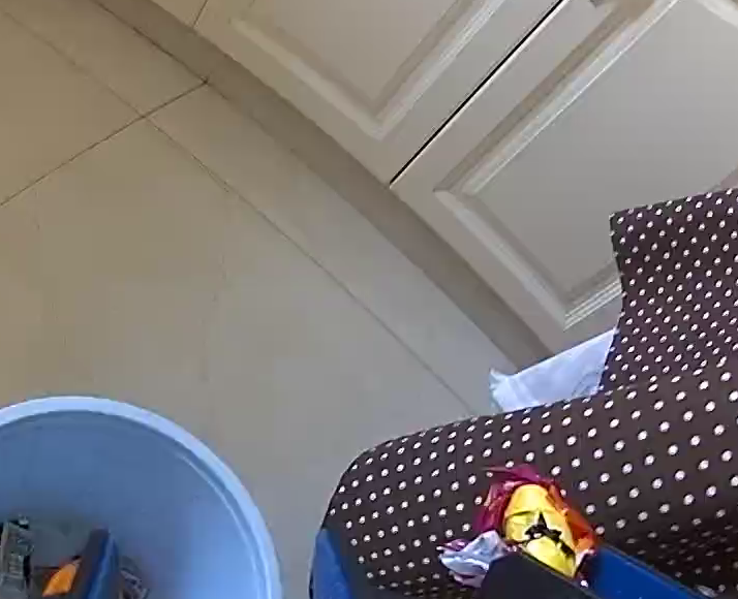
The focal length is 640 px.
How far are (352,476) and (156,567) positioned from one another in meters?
0.234

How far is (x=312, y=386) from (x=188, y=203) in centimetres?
30.6

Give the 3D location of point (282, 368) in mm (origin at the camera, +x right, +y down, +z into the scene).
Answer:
(-110, 88, 808)

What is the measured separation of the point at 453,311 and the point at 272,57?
1.663ft

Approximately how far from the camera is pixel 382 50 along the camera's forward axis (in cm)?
86.7

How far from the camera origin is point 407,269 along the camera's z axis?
42.00 inches

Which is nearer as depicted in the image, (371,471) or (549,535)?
(549,535)

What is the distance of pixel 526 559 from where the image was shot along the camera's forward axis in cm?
14.1

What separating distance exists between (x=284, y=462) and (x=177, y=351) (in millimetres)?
184

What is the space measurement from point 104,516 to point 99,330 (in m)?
0.256

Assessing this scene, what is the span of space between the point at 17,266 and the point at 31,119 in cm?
25.8

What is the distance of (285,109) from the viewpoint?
1002 millimetres

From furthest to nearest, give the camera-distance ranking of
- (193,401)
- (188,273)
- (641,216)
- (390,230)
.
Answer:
(390,230) > (188,273) > (193,401) > (641,216)

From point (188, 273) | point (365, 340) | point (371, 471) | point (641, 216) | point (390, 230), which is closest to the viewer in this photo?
point (371, 471)

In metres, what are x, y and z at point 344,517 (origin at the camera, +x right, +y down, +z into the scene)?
(-0.012, 0.137, 0.389)

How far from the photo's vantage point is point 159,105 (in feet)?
3.056

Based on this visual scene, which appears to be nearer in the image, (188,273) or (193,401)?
(193,401)

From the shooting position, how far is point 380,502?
372 millimetres

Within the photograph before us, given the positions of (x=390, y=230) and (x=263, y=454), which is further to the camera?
(x=390, y=230)

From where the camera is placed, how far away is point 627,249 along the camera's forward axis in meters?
0.474

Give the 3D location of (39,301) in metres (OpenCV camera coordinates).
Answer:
(-0.367, -0.005, 0.651)

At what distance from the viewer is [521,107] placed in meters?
0.840

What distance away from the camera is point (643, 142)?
31.06 inches
